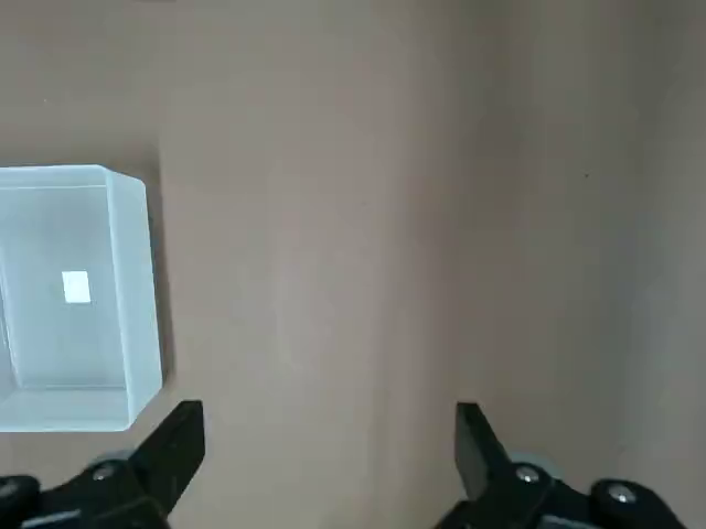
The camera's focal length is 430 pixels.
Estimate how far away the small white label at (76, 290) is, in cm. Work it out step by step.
Real size ≈ 4.6 cm
Edge pixels: (74, 271), (78, 303)
Size in pixels = √((78 − 74)² + (303 − 271)²) = 32 px
Depth = focal length × real size / size in pixels = 430 × 4.6 / 32 = 61.8 cm
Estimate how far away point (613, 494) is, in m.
0.089
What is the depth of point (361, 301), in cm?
60.4
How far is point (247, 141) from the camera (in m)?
0.579
